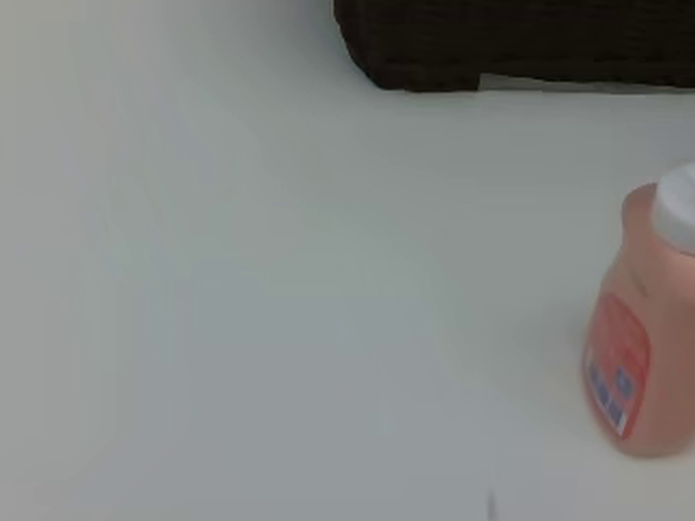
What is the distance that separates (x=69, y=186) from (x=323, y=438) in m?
0.155

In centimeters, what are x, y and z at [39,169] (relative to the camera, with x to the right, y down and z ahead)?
(-12.4, -3.7, 52.5)

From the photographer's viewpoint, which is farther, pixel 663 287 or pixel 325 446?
pixel 325 446

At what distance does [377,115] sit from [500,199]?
0.222ft

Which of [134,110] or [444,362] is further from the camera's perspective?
[134,110]

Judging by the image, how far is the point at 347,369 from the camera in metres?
0.464

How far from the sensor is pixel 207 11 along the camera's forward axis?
0.591 metres

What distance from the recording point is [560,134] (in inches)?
21.46

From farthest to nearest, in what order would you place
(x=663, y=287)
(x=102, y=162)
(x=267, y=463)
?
(x=102, y=162), (x=267, y=463), (x=663, y=287)

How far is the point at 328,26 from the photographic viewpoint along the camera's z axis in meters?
0.587

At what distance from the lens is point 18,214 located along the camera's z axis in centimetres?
50.8

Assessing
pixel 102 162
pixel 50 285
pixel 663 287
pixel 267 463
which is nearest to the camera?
pixel 663 287

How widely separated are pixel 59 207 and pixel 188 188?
5.1cm

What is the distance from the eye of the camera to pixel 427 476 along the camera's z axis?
436mm

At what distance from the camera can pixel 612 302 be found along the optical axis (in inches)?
16.62

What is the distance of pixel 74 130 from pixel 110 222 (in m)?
0.055

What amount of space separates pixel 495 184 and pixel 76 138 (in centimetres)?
17.2

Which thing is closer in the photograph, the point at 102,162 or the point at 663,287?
the point at 663,287

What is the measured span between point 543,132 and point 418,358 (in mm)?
130

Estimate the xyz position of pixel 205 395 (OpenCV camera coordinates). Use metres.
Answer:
(-0.050, 0.047, 0.455)

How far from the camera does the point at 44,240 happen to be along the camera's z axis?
50.1 cm

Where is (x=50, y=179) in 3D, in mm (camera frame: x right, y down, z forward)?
(-118, -32, 521)

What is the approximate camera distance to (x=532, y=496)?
43.3 cm
